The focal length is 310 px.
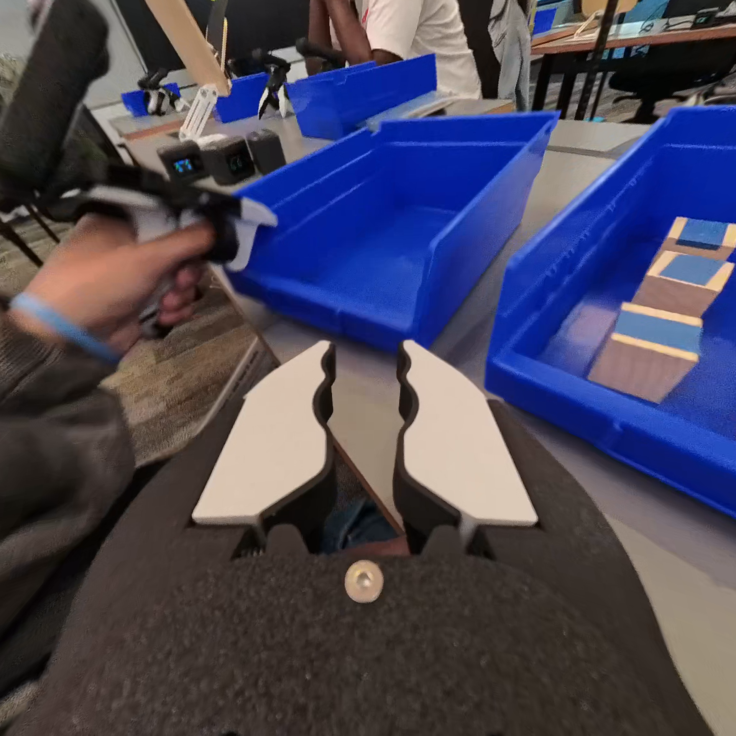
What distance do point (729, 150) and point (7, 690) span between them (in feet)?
1.966

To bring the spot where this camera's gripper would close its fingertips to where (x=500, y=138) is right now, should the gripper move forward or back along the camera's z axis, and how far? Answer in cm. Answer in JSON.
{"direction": "forward", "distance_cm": 19.4}

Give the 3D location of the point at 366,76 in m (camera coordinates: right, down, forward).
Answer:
(-0.003, -0.593, 0.628)

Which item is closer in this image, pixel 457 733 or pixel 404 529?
pixel 457 733

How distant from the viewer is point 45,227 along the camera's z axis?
1.987 m

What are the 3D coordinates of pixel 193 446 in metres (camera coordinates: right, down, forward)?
(-0.044, 0.020, 0.077)

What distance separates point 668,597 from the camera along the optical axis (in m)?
0.133

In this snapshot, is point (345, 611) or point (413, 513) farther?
point (413, 513)

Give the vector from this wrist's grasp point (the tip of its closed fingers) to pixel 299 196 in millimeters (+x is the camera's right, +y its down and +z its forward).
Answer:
(-71, -171, 181)

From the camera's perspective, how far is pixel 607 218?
222 millimetres

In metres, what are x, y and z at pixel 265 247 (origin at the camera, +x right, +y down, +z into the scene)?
(-0.103, -0.122, 0.312)

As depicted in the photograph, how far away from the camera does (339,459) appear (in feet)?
3.001

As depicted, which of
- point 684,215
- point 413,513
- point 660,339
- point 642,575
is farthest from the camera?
point 684,215

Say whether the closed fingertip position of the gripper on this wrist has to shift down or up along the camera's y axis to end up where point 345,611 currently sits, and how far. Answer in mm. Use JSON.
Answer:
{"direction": "down", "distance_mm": 46}

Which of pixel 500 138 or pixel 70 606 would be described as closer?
pixel 70 606

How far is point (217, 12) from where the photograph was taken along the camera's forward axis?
1510mm

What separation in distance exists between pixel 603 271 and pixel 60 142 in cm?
41.2

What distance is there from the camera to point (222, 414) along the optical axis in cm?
8.7

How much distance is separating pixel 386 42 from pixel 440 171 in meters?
0.805

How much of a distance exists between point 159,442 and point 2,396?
1129 millimetres

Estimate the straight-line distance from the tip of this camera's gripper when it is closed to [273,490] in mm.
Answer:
87

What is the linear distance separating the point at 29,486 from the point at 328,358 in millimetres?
190

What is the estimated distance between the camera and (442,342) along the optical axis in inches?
10.14

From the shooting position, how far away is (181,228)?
23.6cm

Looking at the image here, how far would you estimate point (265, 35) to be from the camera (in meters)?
2.840

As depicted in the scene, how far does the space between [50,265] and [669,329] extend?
385 millimetres

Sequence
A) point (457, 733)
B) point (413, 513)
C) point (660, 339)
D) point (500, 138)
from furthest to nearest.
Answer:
point (500, 138), point (660, 339), point (413, 513), point (457, 733)
